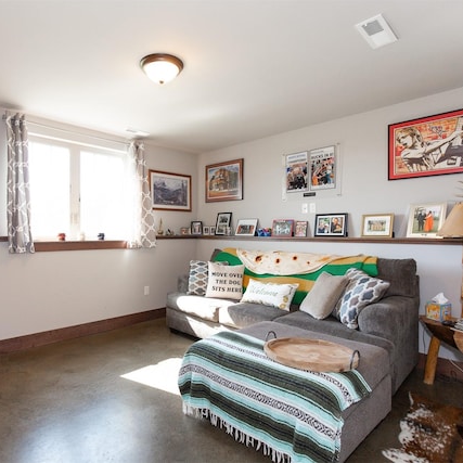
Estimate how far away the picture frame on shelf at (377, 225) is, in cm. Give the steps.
Opposite edges: (361, 225), (393, 225)
True size ≈ 32.3 cm
Apparent size = 393 - 361 = 32 px
Focal length ≈ 320 px
Depth = focal length · true size / apparent size = 320 · 32.3 / 32 = 323.0 cm
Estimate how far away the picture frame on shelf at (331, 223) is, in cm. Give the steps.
Opposite edges: (314, 224), (348, 224)
True size ≈ 37.6 cm
Apparent size = 348 - 314 = 34 px
Depth = focal length · true size / apparent size = 320 · 37.6 / 34 = 353.9 cm
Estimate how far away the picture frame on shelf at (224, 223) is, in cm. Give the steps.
Opposite edges: (224, 212), (222, 235)
True size ≈ 35.1 cm
Apparent size = √((224 - 222)² + (235 - 212)²) = 23 px
Depth = focal length · true size / apparent size = 320 · 35.1 / 23 = 488.3 cm
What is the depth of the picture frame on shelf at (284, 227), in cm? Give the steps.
Opposite edges: (271, 228), (294, 228)
True size ≈ 28.6 cm
Apparent size = 294 - 271 = 23 px
Depth = focal length · true size / apparent size = 320 · 28.6 / 23 = 397.9 cm
